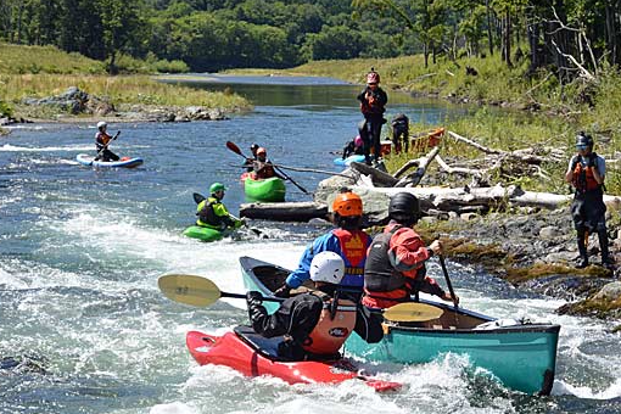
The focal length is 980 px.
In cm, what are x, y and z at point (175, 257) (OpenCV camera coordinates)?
(-189, 71, 1384)

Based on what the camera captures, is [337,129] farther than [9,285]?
Yes

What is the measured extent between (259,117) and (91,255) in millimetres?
25396

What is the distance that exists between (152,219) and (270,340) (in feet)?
27.9

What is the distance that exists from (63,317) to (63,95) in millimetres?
31056

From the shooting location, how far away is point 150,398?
8.12 m

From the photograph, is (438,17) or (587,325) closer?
(587,325)

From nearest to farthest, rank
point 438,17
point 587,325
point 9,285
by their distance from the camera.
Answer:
1. point 587,325
2. point 9,285
3. point 438,17

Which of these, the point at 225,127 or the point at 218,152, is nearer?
the point at 218,152

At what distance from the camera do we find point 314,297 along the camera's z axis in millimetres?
7876

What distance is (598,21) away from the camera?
38.6 m

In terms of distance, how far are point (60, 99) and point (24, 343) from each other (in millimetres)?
31796

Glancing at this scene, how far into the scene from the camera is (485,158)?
707 inches

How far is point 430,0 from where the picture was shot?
66306 mm

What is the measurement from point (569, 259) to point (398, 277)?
4296 millimetres

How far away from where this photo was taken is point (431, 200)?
1527cm

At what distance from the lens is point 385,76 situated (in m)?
72.9

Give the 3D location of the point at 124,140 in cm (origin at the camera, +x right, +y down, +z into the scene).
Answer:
(-561, -201, 2979)

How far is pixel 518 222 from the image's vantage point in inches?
541

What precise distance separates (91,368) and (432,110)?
107ft

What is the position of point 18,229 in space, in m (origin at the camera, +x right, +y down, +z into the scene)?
(-4.65, 0.36, 15.76)

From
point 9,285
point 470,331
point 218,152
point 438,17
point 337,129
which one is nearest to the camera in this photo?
point 470,331

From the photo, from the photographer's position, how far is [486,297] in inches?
439
